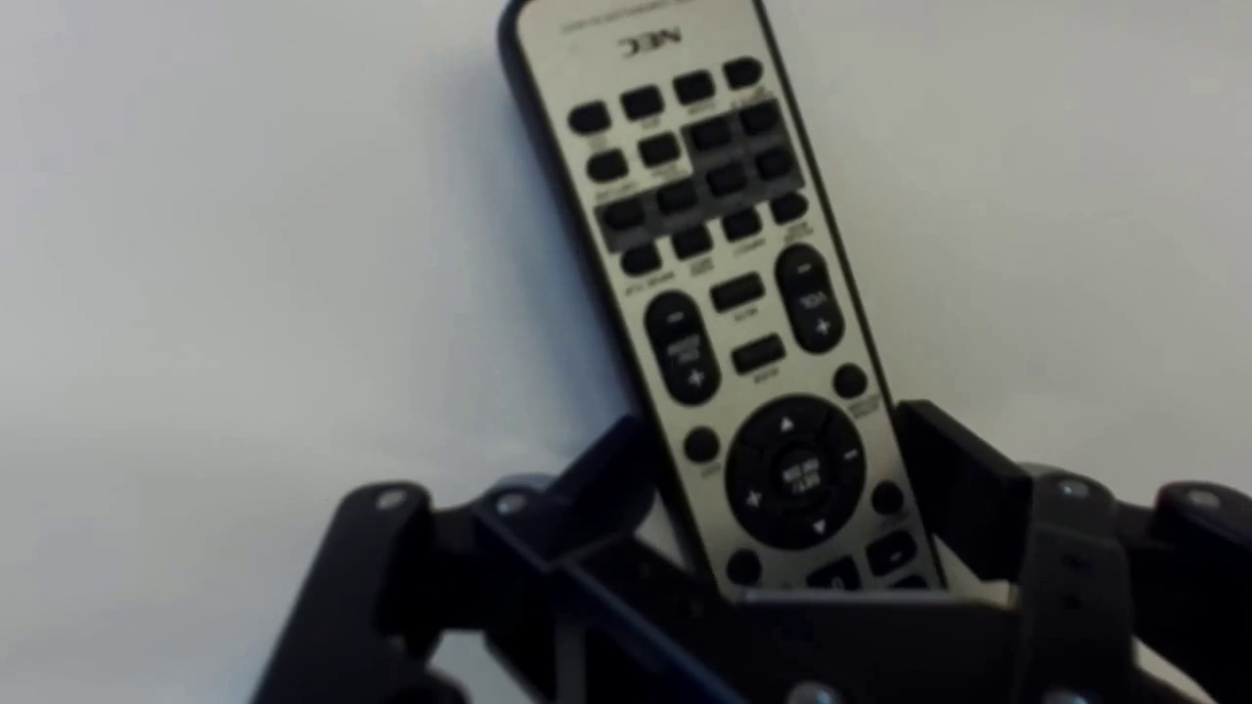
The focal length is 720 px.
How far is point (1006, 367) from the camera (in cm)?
17.2
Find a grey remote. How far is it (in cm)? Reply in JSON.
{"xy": [646, 76], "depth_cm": 13.0}
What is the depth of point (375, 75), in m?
0.149
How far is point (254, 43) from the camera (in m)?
0.146
